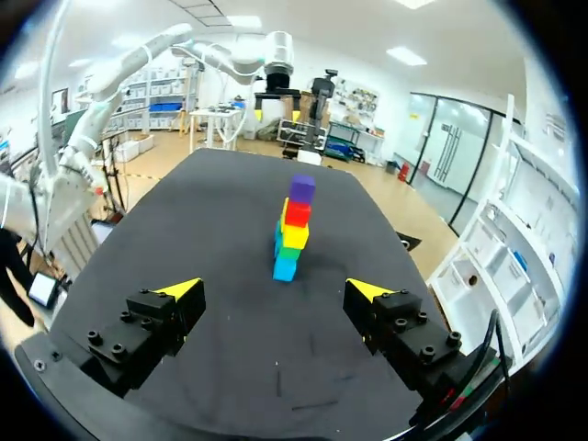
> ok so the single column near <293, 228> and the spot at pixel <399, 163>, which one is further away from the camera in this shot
the spot at pixel <399, 163>
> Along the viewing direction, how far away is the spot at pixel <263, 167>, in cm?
approximately 65.2 cm
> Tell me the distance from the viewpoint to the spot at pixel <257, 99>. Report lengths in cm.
approximately 48.6 cm
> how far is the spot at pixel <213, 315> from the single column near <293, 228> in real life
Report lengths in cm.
approximately 16.2 cm
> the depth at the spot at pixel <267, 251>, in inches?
approximately 13.3 in
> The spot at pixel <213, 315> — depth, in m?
approximately 0.217 m
